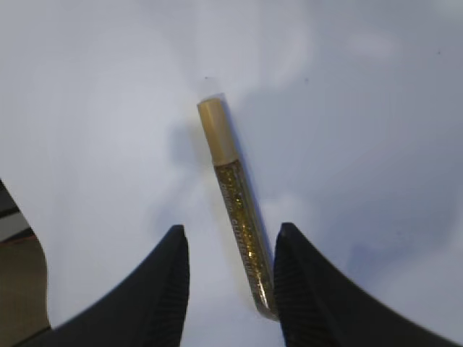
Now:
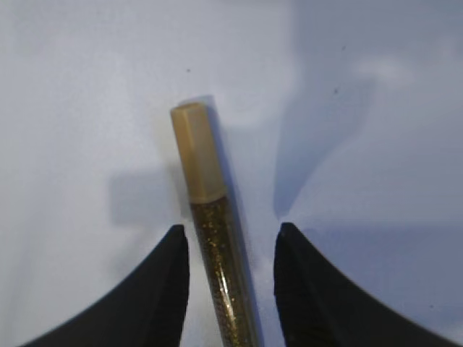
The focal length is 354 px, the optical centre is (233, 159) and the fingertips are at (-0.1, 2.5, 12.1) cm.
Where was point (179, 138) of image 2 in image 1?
[204, 122]
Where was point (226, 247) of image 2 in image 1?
[242, 195]
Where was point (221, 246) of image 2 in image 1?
[238, 194]
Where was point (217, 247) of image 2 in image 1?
[235, 195]
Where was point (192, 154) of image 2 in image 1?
[213, 133]
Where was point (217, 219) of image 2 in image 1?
[234, 176]
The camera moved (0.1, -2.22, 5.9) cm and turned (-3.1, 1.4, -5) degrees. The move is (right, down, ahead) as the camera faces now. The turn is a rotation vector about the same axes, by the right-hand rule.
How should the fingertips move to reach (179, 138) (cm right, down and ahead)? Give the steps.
Same point in image 1: (204, 122)
Lens distortion: small
Corrected for the turn = (204, 122) rotated by (3.1, -1.4, 5) degrees = (199, 100)
Parallax in y = 100 - 138 = -38 px
Pixels from centre = 100 - 159 = -59 px
Depth = (focal length × move down - pixels from centre × move ahead) / parallax = (354 × (-2.22) - (-59) × 5.9) / (-38) = (-785.88 - (-348.1)) / (-38) = -437.78 / (-38) = 11.5 cm
Right of the camera = (x - centre x) × depth / focal length = (179 - 233) × 11.5 / 354 = -1.8 cm
Down from the camera = (y - centre y) × depth / focal length = (138 - 159) × 11.5 / 354 = -0.7 cm
From the fingertips = (right, down, depth) - fingertips = (-1.8, -0.7, 11.5) - (-0.1, 2.5, 12.1) = (-1.7, -3.2, -0.6) cm
If I closed now, would that point be between the fingertips? no
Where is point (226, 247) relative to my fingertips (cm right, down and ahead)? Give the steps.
Same point in image 1: (242, 195)
Lens distortion: small
Corrected for the turn = (242, 195) rotated by (3.1, -1.4, 5) degrees = (231, 176)
Parallax in y = 176 - 247 = -71 px
Pixels from centre = 176 - 159 = 17 px
Depth = (focal length × move down - pixels from centre × move ahead) / parallax = (354 × (-2.22) - 17 × 5.9) / (-71) = (-785.88 - 100.3) / (-71) = -886.18 / (-71) = 12.5 cm
Right of the camera = (x - centre x) × depth / focal length = (226 - 233) × 12.5 / 354 = -0.2 cm
Down from the camera = (y - centre y) × depth / focal length = (247 - 159) × 12.5 / 354 = 3.1 cm
From the fingertips = (right, down, depth) - fingertips = (-0.2, 3.1, 12.5) - (-0.1, 2.5, 12.1) = (-0.1, 0.6, 0.4) cm
If I closed now, would that point be between the fingertips? yes
